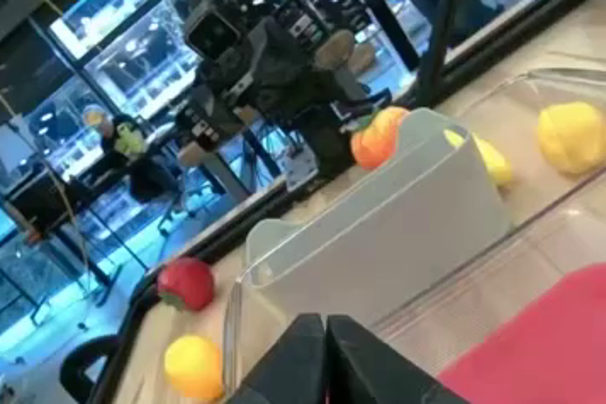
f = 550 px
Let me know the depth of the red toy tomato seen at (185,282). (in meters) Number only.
0.660
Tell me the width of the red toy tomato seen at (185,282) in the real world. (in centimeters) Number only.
6.5
